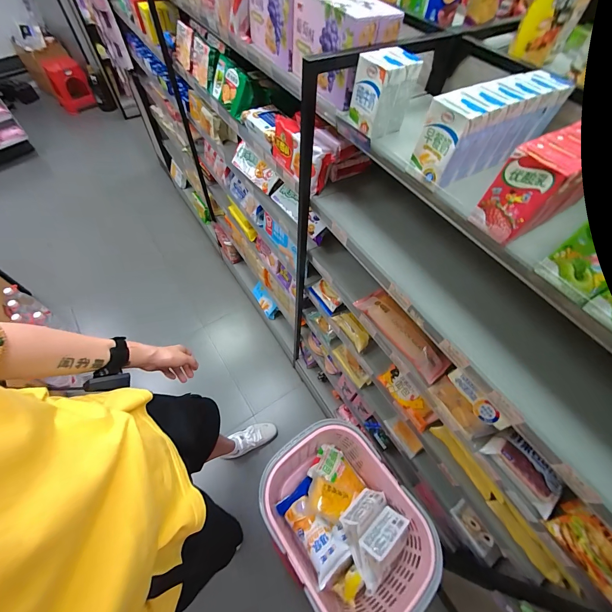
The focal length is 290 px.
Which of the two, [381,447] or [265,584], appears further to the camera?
[265,584]

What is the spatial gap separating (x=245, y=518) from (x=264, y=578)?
0.772 feet

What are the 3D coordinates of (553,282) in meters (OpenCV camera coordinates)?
(0.311, -0.030, 0.368)

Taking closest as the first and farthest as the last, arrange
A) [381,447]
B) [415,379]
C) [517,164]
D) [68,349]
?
1. [517,164]
2. [68,349]
3. [415,379]
4. [381,447]

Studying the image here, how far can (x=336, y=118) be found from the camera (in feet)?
1.872

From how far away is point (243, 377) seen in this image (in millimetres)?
2428

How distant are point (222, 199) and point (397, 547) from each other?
1541 mm

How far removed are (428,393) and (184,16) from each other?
1416 millimetres

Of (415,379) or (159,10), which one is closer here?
(415,379)

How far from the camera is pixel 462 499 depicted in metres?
0.820

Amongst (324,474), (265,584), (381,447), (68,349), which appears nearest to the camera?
(68,349)

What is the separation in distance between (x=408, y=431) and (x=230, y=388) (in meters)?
1.753

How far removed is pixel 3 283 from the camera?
1.535 meters

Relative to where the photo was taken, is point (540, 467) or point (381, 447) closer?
point (540, 467)

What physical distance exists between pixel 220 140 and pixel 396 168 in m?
0.917

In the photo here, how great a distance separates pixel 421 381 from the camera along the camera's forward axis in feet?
2.155

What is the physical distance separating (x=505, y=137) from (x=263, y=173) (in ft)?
2.324

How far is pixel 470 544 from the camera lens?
816 mm

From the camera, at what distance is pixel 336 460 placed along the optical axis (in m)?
0.900

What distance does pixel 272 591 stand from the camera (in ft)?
4.039

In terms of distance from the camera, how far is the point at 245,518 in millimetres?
1387

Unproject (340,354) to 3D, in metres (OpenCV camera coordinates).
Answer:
(0.124, 0.174, 1.045)

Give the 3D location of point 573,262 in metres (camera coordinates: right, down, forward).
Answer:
(0.313, -0.050, 0.343)
